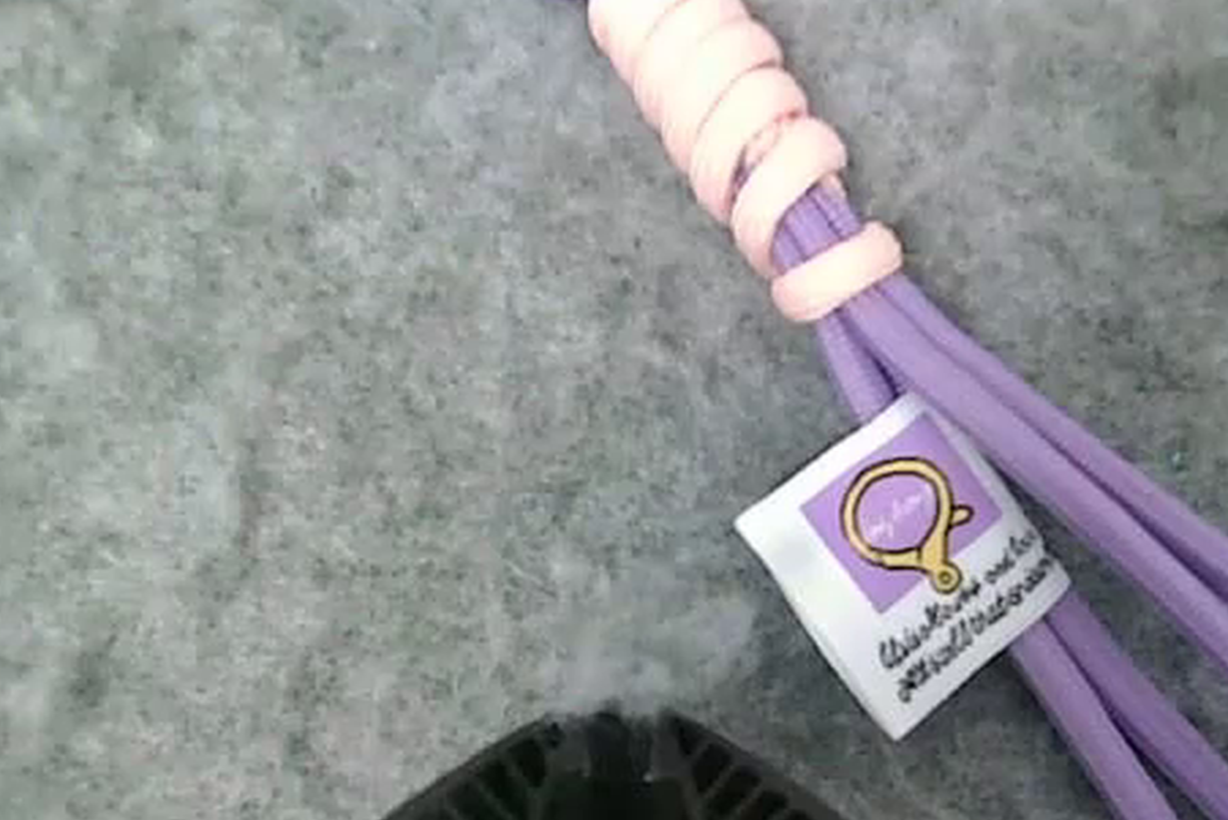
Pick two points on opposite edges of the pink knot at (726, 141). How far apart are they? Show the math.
Physical span ≈ 1.6 cm
Opposite edges: (678, 173), (801, 92)
Span in pixels = sqrt((801 - 678)^2 + (173 - 92)^2) = 147 px
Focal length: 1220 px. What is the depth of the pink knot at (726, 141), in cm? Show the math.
Distance = focal length * physical span / span in pixels = 1220 * 1.6 / 147 = 13.3 cm
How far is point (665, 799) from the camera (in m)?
0.12
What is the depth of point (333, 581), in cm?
13.6
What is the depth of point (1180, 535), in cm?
12.4
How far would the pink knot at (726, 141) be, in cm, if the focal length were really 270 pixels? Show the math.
Distance = focal length * physical span / span in pixels = 270 * 1.6 / 147 = 2.9 cm
